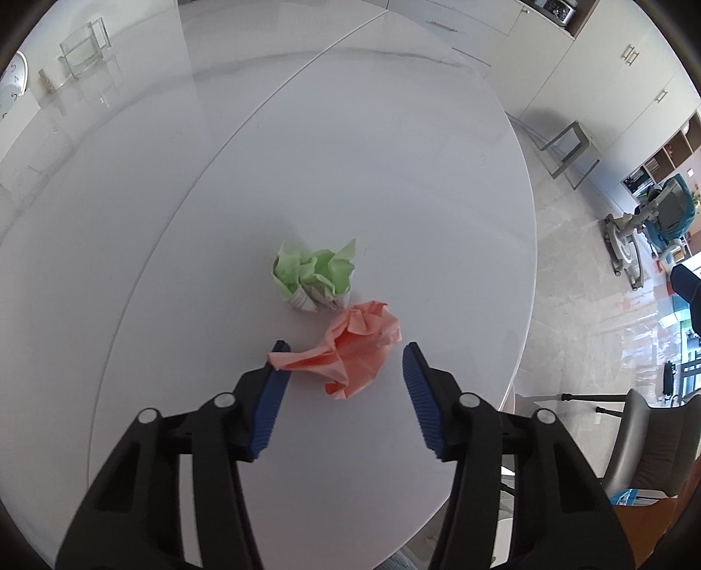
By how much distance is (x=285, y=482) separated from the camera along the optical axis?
97 mm

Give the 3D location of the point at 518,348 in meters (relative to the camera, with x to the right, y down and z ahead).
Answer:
(0.101, 0.036, 0.131)

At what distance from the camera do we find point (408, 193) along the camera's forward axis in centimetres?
15.0

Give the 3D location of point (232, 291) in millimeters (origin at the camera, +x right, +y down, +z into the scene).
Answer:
(-53, 2, 121)

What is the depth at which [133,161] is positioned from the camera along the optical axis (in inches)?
5.33

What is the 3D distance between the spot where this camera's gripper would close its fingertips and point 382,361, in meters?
0.03

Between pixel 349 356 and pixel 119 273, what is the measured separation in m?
0.13

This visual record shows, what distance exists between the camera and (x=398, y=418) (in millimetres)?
113

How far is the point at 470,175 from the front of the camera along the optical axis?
16.4cm

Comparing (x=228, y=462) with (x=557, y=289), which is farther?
(x=557, y=289)

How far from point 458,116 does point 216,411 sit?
261 mm

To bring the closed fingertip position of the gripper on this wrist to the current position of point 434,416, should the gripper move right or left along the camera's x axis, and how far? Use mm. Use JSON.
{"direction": "right", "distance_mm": 28}

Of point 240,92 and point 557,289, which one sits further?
point 557,289

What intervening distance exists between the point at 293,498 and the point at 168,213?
0.16m

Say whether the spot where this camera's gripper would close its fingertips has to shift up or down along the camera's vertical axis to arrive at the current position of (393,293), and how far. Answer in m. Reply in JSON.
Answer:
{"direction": "up", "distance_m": 0.031}

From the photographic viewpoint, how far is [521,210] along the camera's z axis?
16.3cm

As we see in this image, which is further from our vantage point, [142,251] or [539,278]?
[539,278]

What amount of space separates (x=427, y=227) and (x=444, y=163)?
0.193 ft

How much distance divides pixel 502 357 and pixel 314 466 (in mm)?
113

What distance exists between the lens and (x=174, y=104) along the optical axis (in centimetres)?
15.7

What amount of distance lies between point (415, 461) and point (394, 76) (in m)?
0.30

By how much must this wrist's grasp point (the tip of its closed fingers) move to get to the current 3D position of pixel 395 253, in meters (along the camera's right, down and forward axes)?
(0.026, -0.052, 0.007)

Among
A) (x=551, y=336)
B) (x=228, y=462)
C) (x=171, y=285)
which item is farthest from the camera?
(x=551, y=336)

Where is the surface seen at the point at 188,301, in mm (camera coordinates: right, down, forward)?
(-76, 7, 116)

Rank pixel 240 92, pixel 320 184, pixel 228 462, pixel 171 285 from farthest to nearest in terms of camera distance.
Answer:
pixel 240 92 → pixel 320 184 → pixel 171 285 → pixel 228 462

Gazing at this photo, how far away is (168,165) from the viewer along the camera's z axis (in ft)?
0.45

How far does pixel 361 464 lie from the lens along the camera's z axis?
105mm
